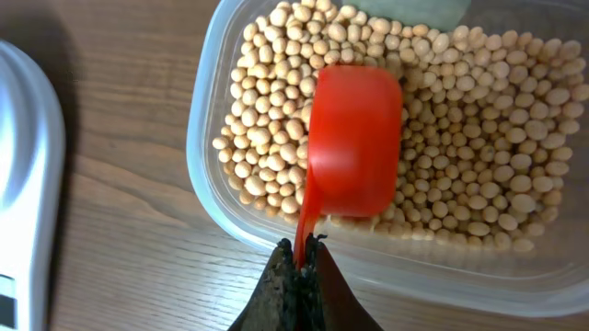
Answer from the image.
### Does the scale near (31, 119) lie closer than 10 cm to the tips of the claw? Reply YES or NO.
NO

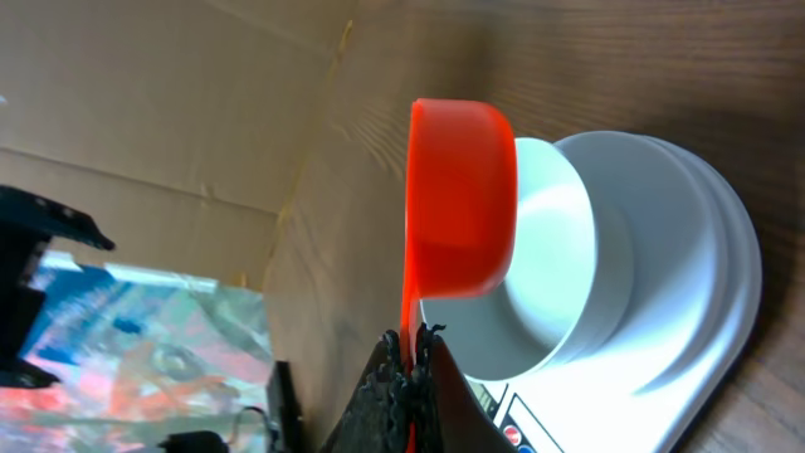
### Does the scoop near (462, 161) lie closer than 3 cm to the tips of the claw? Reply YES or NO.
NO

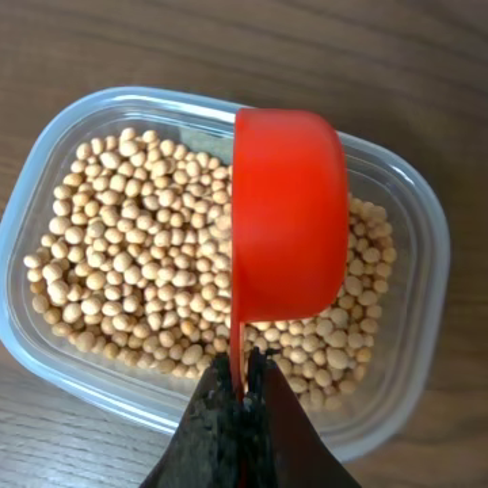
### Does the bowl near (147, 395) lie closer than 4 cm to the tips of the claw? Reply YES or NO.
NO

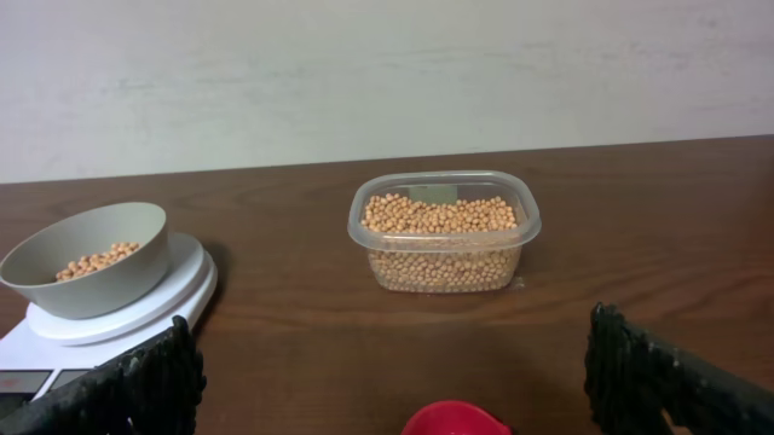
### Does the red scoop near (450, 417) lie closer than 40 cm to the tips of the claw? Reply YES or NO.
YES

